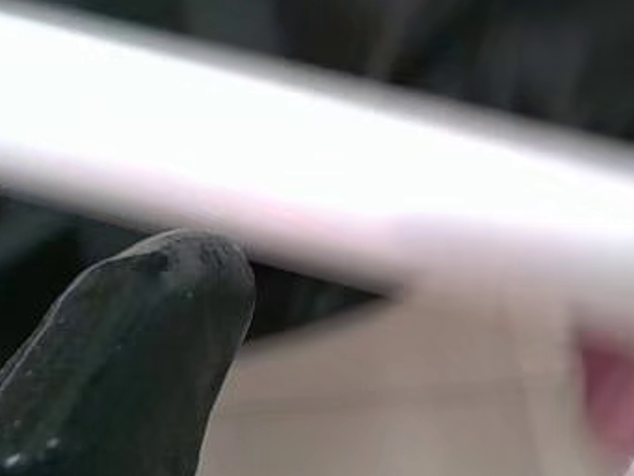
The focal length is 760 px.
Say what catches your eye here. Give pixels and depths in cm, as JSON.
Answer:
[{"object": "white leg", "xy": [218, 173], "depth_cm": 12.6}]

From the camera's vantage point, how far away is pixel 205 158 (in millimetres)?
126

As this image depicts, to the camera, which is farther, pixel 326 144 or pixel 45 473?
pixel 326 144

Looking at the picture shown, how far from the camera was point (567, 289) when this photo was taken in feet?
0.365

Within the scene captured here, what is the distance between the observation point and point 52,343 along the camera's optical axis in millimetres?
72

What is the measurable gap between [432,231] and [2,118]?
0.079 meters

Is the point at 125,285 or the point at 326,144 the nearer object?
the point at 125,285

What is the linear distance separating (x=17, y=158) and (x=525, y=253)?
0.090m

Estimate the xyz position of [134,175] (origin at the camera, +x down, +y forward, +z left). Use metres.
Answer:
(-0.011, 0.131, 0.030)

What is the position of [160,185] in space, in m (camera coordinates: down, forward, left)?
(-0.009, 0.130, 0.026)

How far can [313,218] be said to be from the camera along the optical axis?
0.407 feet

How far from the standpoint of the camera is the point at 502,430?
33.64 inches

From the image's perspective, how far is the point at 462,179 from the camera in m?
0.117

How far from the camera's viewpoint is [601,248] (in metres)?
0.109

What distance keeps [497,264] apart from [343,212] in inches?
1.02

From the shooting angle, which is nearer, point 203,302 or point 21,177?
point 203,302

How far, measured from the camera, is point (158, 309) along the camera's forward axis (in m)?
0.079

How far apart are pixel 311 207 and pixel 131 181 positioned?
32 mm
